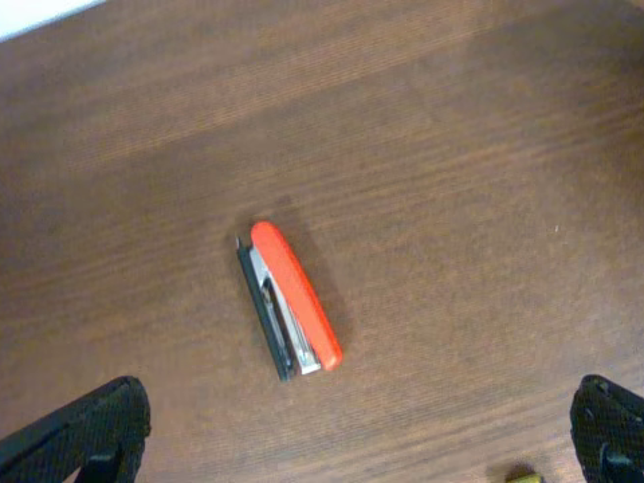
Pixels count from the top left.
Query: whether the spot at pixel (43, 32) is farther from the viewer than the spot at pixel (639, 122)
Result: Yes.
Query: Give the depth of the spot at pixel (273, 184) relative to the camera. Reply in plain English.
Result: Around 32.1 centimetres.
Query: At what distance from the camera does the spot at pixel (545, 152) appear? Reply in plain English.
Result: The depth is 27.4 centimetres.
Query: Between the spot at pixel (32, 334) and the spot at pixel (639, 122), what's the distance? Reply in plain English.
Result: About 45.8 centimetres.
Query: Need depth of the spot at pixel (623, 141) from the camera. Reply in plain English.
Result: 26.2 centimetres from the camera.
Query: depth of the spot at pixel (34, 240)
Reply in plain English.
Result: Its depth is about 36.7 centimetres.
